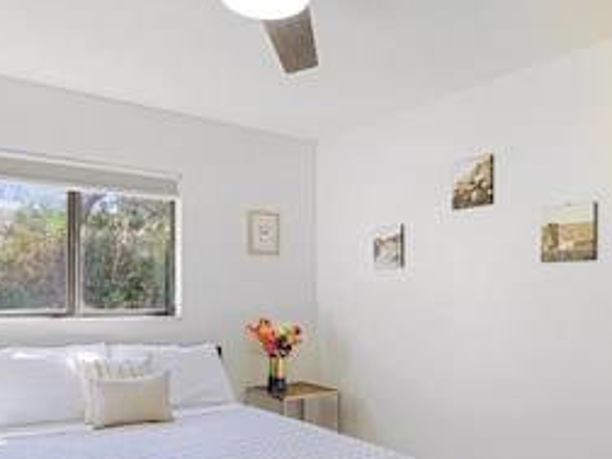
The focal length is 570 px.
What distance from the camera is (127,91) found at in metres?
3.35

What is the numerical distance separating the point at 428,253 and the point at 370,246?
0.52 m

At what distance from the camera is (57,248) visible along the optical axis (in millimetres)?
3414

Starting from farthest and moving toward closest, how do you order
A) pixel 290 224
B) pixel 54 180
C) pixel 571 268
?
pixel 290 224 → pixel 54 180 → pixel 571 268

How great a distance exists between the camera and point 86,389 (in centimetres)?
283

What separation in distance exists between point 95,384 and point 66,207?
118cm

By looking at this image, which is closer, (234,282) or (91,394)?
(91,394)

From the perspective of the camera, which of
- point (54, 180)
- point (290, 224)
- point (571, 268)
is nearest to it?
point (571, 268)

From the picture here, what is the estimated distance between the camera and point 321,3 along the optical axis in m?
2.32

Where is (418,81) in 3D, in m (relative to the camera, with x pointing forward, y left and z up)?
(3.12, -0.62, 0.78)

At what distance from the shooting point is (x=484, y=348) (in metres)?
2.98

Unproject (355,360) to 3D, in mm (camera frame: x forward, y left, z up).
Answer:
(3858, -355, -911)

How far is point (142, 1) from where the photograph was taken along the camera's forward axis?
2305mm

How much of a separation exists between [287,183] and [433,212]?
1245mm

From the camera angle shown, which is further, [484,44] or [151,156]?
[151,156]

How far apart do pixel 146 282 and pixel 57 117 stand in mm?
1086

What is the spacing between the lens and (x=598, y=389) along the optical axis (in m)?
2.45

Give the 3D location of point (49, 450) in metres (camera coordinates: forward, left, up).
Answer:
(2.29, 1.01, -0.89)

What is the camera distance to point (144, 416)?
2.74 metres

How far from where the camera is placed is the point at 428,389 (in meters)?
3.30

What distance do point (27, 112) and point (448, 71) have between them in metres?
2.26

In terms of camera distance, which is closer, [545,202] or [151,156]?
[545,202]

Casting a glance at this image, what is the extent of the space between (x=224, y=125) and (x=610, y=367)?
2759 millimetres
